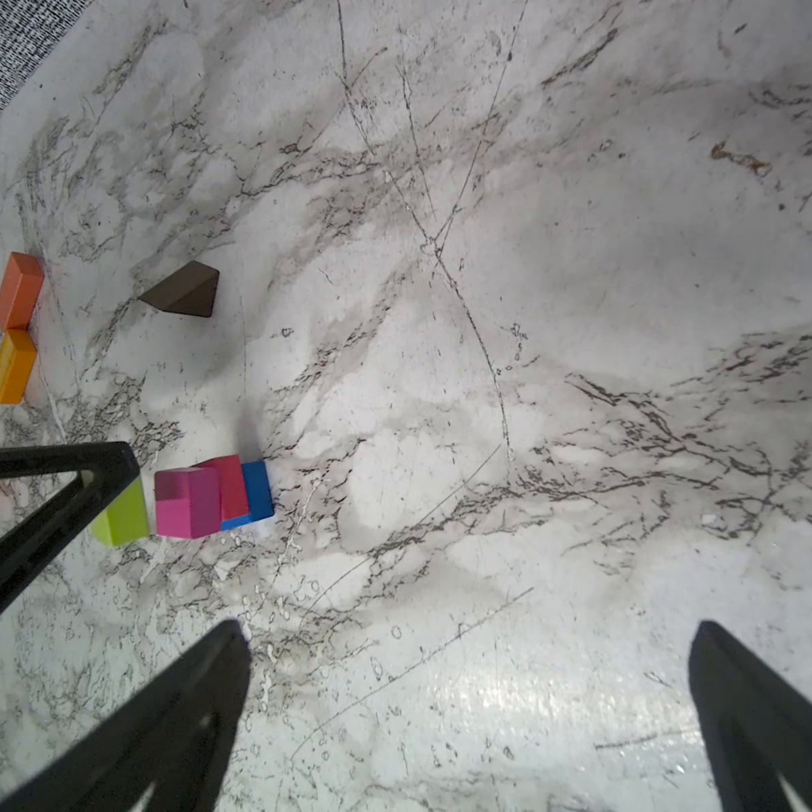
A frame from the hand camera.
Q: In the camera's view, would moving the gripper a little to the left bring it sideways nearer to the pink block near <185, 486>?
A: yes
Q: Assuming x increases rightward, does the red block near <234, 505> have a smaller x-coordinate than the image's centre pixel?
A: yes
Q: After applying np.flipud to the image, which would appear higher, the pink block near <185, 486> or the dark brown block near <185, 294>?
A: the pink block
